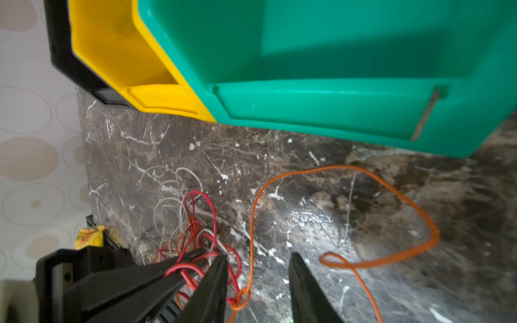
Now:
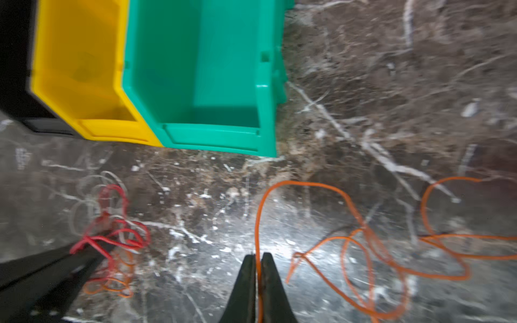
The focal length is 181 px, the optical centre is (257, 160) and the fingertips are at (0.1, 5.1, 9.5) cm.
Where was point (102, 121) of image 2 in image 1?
[148, 87]
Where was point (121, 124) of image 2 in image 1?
[166, 90]
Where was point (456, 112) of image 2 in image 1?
out of view
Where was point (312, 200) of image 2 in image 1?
out of view
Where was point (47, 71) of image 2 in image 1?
[84, 23]
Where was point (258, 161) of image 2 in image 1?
[379, 153]
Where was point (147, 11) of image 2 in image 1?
out of view
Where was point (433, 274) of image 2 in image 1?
out of view
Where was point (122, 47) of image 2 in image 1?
out of view
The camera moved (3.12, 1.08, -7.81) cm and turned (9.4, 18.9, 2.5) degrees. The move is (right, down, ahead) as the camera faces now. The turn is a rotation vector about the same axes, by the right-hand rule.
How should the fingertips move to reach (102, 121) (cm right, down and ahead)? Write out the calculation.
In image 1: (148, 87)
Lens distortion: small
Without the rotation = (148, 87) rotated by (-9.4, -18.9, -2.5) degrees = (49, 110)
Disparity in x = 49 - 102 = -53 px
Pixels from centre = 49 - 257 = -208 px
Depth = (focal length * move right - pixels from centre * move ahead) / disparity = (181 * 3.12 - (-208) * (-7.81)) / (-53) = (564.72 - 1624.48) / (-53) = -1059.76 / (-53) = 20.0 cm
Right of the camera ≈ -17.2 cm
Down from the camera ≈ -4.0 cm
Offset = (right, down, depth) - fingertips = (-17.2, -4.0, 20.0) - (0.1, 5.1, 9.5) = (-17.3, -9.1, 10.5) cm
Between the fingers? no
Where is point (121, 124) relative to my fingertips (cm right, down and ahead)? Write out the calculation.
In image 1: (166, 90)
Lens distortion: small
Without the rotation = (166, 90) rotated by (-9.4, -18.9, -2.5) degrees = (78, 115)
Disparity in x = 78 - 121 = -43 px
Pixels from centre = 78 - 257 = -179 px
Depth = (focal length * move right - pixels from centre * move ahead) / disparity = (181 * 3.12 - (-179) * (-7.81)) / (-43) = (564.72 - 1397.99) / (-43) = -833.27 / (-43) = 19.4 cm
Right of the camera ≈ -14.6 cm
Down from the camera ≈ -3.6 cm
Offset = (right, down, depth) - fingertips = (-14.6, -3.6, 19.4) - (0.1, 5.1, 9.5) = (-14.7, -8.7, 9.9) cm
Between the fingers? no
